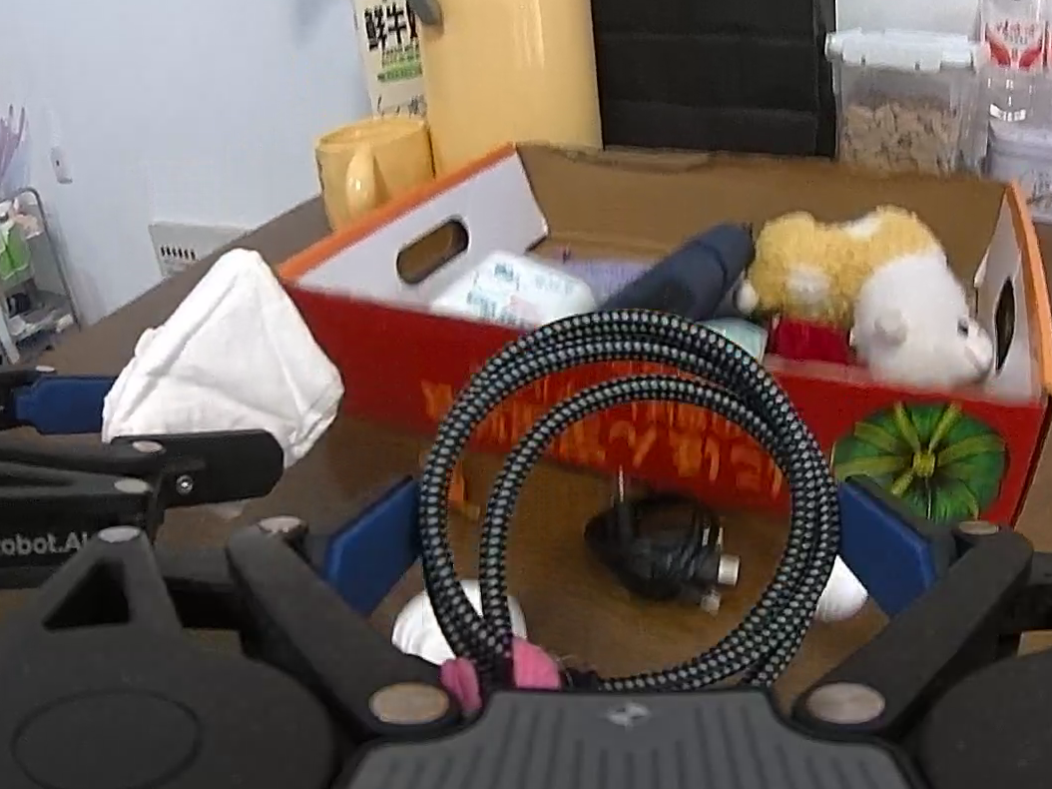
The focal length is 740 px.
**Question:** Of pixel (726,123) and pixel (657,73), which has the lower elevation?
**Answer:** It's pixel (726,123).

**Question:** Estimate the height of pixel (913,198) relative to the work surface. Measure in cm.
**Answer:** It's 5.7 cm up.

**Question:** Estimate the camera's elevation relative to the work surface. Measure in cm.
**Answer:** It's 19.3 cm up.

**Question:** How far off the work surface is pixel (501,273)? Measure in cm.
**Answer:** It's 5.8 cm up.

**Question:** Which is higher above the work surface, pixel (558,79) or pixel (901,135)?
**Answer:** Pixel (558,79) is higher.

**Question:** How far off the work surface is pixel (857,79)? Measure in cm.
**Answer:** It's 9.8 cm up.

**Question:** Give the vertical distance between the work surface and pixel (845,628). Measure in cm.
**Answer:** Its height is 0.0 cm.

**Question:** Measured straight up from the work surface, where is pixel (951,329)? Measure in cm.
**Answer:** Its height is 4.0 cm.

